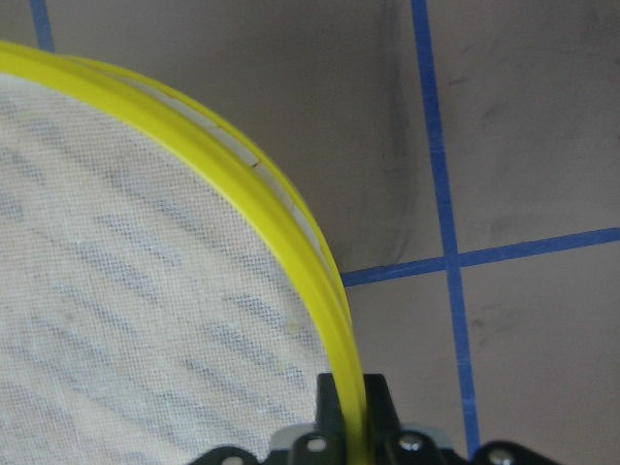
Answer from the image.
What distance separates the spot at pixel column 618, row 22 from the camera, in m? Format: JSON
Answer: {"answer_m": 0.305}
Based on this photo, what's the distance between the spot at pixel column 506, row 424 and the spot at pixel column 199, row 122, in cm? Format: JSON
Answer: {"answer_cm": 32.7}
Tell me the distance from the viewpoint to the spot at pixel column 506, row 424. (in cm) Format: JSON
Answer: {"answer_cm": 34.3}
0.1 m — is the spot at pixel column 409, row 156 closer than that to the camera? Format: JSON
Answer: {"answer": false}
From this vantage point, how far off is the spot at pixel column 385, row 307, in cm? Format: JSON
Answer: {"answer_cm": 33.1}
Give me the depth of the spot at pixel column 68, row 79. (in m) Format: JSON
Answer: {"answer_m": 0.111}
